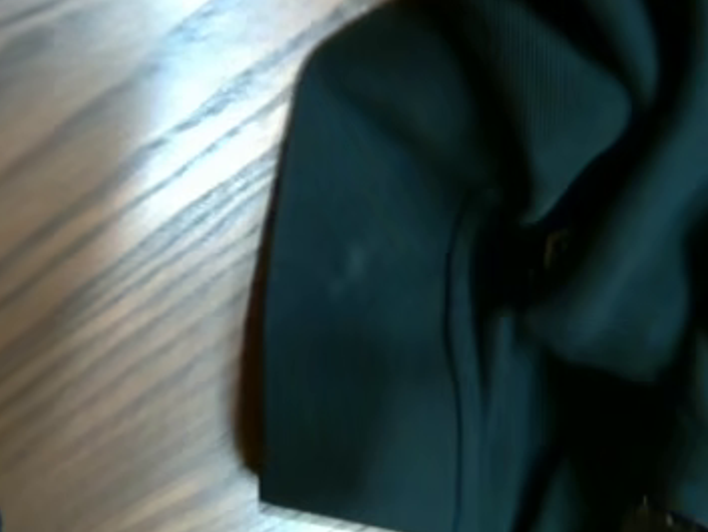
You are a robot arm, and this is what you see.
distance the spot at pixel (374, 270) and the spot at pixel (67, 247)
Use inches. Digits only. 3
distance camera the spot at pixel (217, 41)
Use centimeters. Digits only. 16
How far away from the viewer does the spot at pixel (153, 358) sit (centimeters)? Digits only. 17
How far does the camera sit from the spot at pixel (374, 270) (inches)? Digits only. 7
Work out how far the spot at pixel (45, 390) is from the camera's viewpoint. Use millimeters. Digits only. 158
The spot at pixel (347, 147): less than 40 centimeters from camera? Yes
